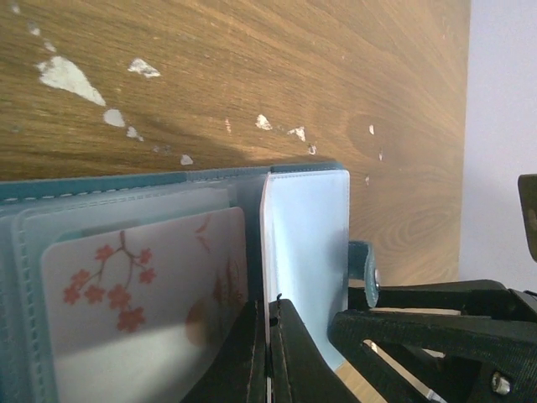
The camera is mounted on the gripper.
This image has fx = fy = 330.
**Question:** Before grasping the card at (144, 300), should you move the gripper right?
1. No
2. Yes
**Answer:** 1. No

